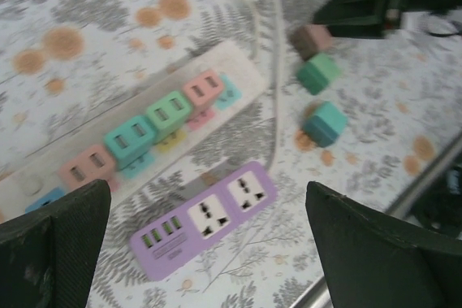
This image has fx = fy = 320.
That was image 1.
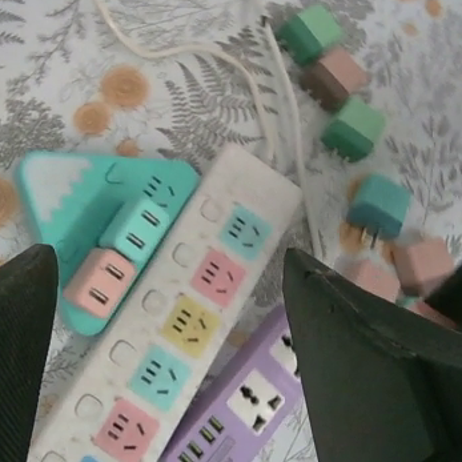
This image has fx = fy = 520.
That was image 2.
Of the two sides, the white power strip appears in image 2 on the left.
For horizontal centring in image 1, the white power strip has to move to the right.
